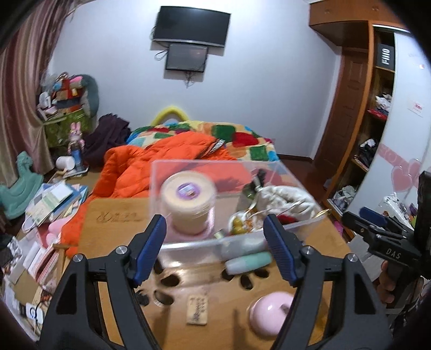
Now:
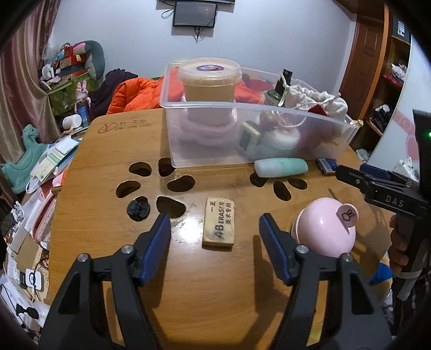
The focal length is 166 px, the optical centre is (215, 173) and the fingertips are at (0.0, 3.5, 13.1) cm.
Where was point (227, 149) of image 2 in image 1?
[204, 253]
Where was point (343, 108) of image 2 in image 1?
[310, 208]
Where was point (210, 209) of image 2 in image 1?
[190, 303]
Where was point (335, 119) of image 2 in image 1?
[298, 222]
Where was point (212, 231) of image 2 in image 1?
[192, 317]
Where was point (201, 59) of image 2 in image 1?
[183, 173]
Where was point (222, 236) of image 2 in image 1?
[199, 319]
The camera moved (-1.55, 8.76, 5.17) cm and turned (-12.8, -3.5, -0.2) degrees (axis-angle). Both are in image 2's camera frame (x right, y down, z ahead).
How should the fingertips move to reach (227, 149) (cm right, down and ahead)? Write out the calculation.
Match in image 1: (204, 253)
Lens distortion: too large to triangulate
Depth ≈ 16.1 cm
Right of the camera = (x - centre x) · depth / focal length = (227 - 215) · 16.1 / 166 = 1.2 cm
Down from the camera = (y - centre y) · depth / focal length = (149 - 173) · 16.1 / 166 = -2.3 cm
From the fingertips = (right, down, depth) - fingertips = (1.2, -2.3, 16.1) - (0.0, 3.5, 13.1) = (1.2, -5.8, 3.0) cm
Would the fingertips close on that exact spot? no
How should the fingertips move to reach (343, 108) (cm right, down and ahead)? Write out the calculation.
Match in image 1: (310, 208)
Lens distortion: too large to triangulate
Depth ≈ 15.3 cm
Right of the camera ≈ 16.5 cm
Down from the camera ≈ -8.4 cm
From the fingertips = (right, down, depth) - fingertips = (16.5, -8.4, 15.3) - (0.0, 3.5, 13.1) = (16.5, -11.9, 2.2) cm
Would the fingertips close on that exact spot? no
